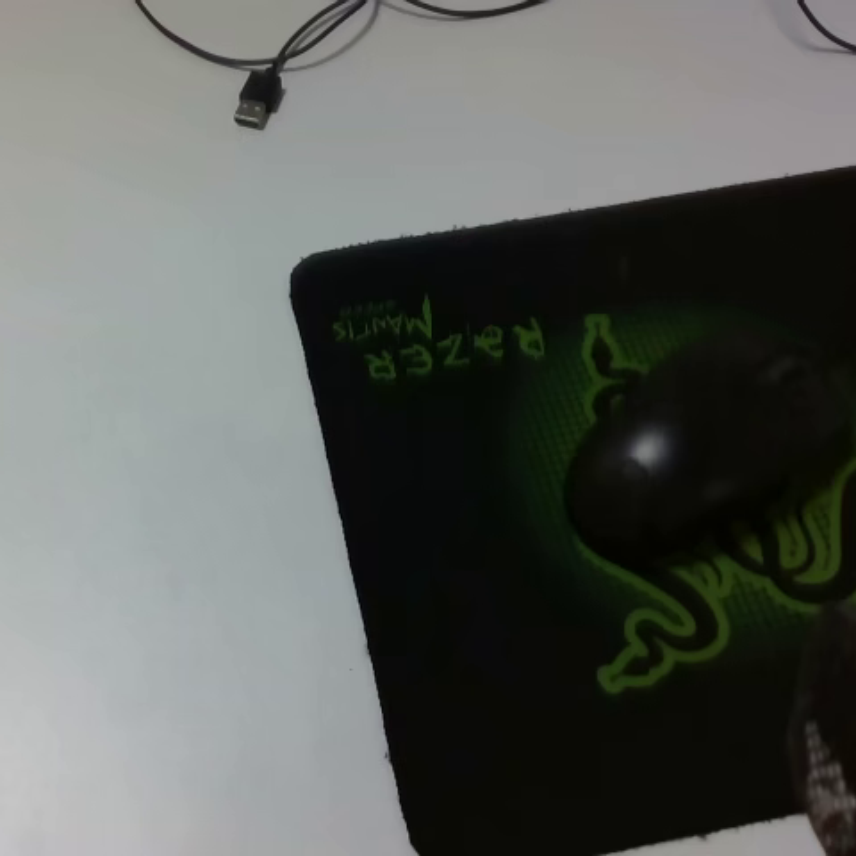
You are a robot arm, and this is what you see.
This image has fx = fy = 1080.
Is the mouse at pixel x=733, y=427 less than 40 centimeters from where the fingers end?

yes

